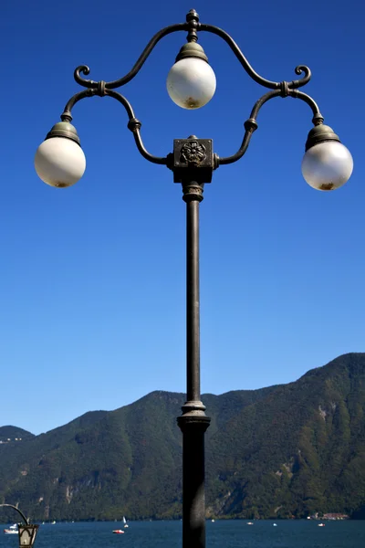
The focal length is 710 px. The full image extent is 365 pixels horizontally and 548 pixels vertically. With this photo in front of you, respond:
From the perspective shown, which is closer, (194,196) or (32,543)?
(194,196)

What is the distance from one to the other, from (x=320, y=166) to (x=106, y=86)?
7.21 ft

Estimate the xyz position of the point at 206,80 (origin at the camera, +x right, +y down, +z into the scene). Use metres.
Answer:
(0.22, -1.79, 6.58)

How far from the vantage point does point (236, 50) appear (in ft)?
22.9

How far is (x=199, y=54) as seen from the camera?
6.68 meters

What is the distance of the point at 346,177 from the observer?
672cm

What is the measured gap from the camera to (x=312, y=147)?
6.77 m

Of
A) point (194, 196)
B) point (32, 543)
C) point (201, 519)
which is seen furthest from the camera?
point (32, 543)

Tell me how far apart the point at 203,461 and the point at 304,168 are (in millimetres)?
2982

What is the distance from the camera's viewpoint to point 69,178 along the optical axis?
6.59m

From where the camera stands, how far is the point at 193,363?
566 cm

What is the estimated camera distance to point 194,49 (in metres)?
6.71

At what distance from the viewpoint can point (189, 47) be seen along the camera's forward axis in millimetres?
6738

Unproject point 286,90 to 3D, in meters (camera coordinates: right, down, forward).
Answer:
(1.01, -1.78, 6.94)

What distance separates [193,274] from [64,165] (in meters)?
1.63

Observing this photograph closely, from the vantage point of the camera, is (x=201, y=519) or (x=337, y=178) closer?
(x=201, y=519)

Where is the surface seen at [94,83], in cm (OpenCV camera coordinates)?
(-85, -184, 687)

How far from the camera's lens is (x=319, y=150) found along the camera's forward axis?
6.68 m

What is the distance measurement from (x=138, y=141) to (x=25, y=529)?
25.6ft

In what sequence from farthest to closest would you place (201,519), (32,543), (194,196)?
(32,543)
(194,196)
(201,519)

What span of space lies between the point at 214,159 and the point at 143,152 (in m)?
0.67

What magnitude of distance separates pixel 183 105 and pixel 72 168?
1214 mm

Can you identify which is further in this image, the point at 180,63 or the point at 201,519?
the point at 180,63
